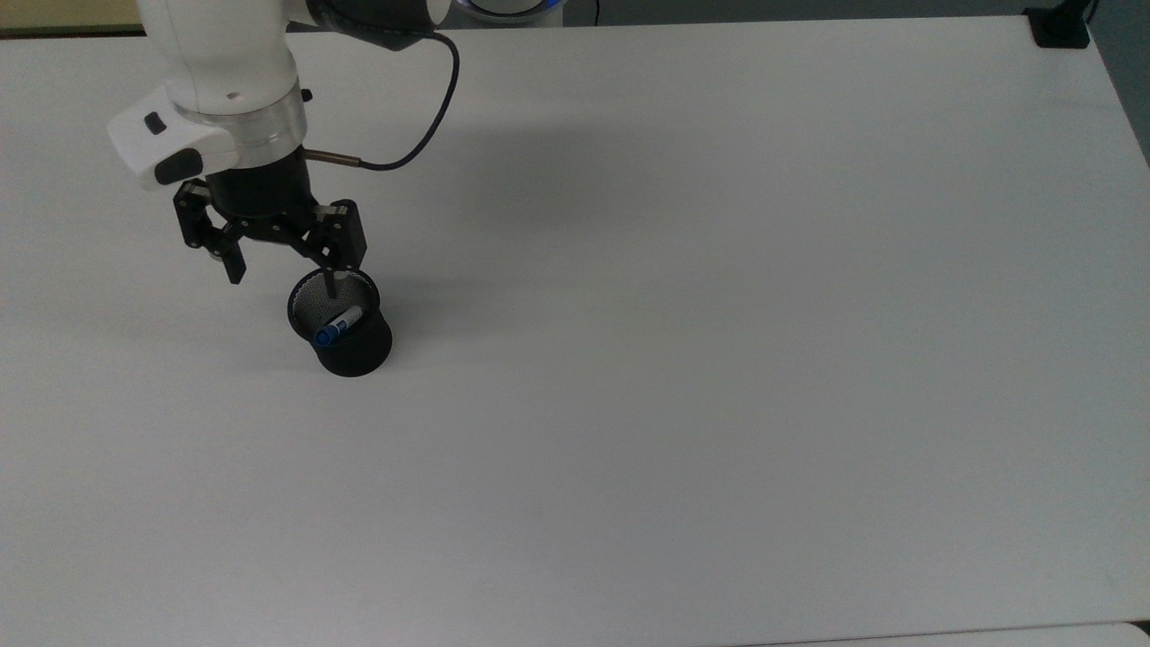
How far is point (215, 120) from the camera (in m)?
0.53
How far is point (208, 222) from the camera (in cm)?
68.8
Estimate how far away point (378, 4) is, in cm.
52.8
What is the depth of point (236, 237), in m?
0.66
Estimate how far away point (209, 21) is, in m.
0.48
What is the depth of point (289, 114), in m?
0.56
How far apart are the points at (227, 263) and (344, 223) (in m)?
0.13
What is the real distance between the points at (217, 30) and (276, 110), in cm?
7.2
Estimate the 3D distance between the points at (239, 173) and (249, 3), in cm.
13.7
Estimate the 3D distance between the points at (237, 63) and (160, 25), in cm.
4.6
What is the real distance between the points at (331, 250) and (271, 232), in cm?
5.9
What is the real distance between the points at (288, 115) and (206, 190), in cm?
13.7
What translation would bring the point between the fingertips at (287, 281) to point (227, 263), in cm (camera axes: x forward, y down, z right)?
-2.8, -1.4, -4.2
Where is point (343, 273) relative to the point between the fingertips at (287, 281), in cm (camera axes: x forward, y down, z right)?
-1.8, -0.6, 5.7
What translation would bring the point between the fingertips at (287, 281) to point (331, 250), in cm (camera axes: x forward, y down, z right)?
-3.1, -2.6, 5.0
